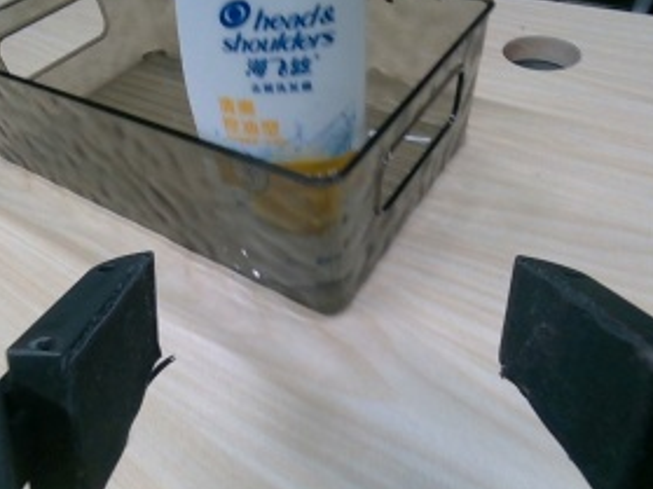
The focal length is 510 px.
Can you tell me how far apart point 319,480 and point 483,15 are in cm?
20.6

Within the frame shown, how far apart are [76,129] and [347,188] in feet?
0.46

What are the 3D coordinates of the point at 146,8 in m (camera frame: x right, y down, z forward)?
(-0.133, -0.174, 0.363)

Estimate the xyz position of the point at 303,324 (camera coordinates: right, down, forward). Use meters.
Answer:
(-0.010, 0.034, 0.218)

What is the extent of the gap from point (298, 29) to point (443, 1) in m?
0.15

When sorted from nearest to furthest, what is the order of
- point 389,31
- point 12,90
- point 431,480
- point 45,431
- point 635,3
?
point 45,431 < point 431,480 < point 12,90 < point 389,31 < point 635,3

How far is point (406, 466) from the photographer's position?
178 millimetres

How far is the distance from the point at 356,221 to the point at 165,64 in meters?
0.26

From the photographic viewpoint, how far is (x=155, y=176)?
21.6cm

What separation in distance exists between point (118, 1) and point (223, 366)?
0.924 feet

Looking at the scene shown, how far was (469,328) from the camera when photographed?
0.699ft

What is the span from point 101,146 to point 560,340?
20.6 centimetres

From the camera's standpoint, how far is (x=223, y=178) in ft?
0.62

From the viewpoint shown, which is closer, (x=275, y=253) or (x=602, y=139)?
(x=275, y=253)

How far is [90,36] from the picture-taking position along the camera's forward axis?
423 millimetres

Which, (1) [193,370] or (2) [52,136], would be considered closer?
(1) [193,370]

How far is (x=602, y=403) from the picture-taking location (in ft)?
0.25

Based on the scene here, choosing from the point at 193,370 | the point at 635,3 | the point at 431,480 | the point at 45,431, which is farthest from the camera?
the point at 635,3

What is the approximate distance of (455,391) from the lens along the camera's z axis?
0.641ft

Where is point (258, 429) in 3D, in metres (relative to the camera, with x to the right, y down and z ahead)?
(-0.026, 0.069, 0.188)

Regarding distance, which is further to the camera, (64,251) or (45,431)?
(64,251)

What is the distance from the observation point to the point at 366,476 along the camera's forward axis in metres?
0.18

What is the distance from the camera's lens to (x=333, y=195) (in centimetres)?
16.8
